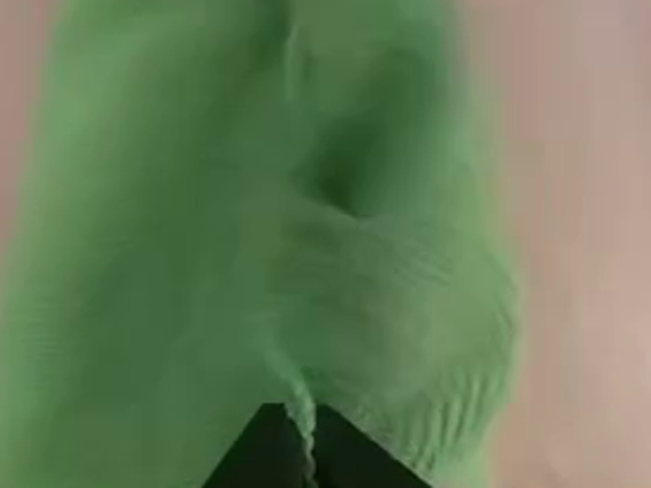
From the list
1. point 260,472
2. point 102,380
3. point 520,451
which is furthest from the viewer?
point 520,451

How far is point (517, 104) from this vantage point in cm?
21.0

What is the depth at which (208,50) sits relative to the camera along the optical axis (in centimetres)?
18.5

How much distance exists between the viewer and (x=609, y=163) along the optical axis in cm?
20.9

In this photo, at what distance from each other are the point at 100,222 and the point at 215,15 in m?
0.059

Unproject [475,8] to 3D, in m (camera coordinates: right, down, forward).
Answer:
(0.039, -0.063, 0.217)

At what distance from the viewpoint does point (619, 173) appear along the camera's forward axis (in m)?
0.209

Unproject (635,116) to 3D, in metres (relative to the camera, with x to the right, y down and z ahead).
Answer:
(0.081, -0.033, 0.215)

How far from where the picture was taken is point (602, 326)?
7.64 inches

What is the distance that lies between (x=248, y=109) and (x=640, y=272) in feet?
0.345

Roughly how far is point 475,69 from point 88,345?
0.123 m

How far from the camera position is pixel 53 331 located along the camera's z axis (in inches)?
6.36

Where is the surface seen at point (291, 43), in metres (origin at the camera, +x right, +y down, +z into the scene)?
(-0.009, -0.048, 0.189)

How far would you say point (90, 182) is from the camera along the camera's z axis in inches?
6.77

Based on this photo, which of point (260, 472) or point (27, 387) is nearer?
point (260, 472)

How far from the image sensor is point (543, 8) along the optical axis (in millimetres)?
221

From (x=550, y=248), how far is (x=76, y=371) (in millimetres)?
118

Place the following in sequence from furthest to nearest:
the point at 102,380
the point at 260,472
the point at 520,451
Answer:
the point at 520,451
the point at 102,380
the point at 260,472

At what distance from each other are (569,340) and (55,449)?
0.401 ft

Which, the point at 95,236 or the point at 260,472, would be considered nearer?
the point at 260,472

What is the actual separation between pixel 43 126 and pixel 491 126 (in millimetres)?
113

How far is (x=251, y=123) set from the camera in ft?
0.590

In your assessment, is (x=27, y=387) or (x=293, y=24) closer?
(x=27, y=387)
